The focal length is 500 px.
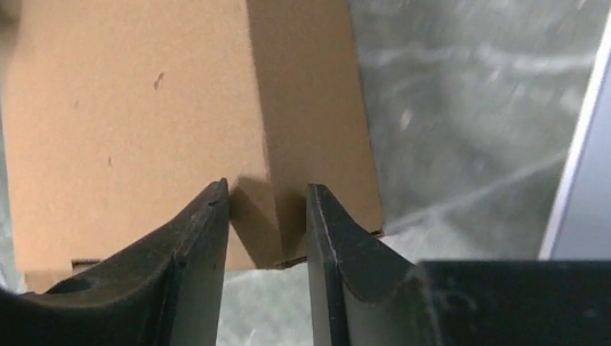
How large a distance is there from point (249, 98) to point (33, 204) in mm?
148

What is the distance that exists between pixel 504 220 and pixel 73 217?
0.556 ft

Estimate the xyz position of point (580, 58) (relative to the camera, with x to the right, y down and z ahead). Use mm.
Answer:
(81, -34, 146)

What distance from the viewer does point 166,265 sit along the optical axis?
0.083 meters

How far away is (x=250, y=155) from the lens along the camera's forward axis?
0.146 meters

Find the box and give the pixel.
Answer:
[138,66]

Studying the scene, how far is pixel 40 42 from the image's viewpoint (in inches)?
8.67

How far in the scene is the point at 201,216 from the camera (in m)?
0.110

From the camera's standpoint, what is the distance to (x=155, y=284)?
0.074 metres

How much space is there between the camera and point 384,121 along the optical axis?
187mm

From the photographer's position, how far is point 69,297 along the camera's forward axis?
65 millimetres

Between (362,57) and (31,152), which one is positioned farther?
(31,152)

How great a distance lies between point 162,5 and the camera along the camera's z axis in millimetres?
166

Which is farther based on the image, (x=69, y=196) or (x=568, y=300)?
(x=69, y=196)

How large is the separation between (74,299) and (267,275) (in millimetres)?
169

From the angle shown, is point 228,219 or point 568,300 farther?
point 228,219

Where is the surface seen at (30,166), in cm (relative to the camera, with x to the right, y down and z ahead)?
(-13.2, -0.3, 23.2)

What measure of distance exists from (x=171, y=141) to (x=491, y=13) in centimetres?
11.4
